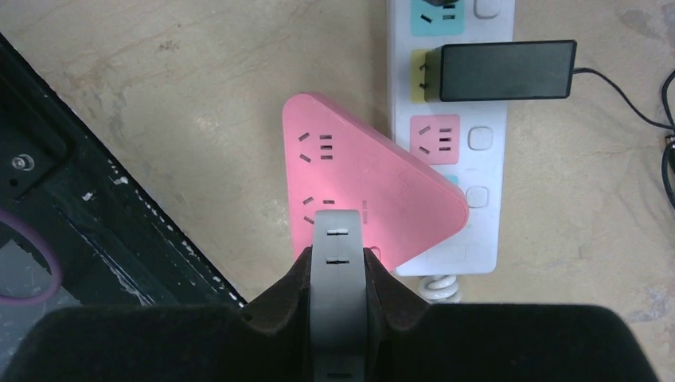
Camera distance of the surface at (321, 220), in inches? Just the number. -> 5.1
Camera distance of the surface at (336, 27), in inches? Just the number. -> 9.8
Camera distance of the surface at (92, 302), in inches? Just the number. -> 11.7
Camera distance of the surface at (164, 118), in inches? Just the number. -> 10.4
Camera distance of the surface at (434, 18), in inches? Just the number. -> 8.6
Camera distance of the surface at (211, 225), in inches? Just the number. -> 11.2
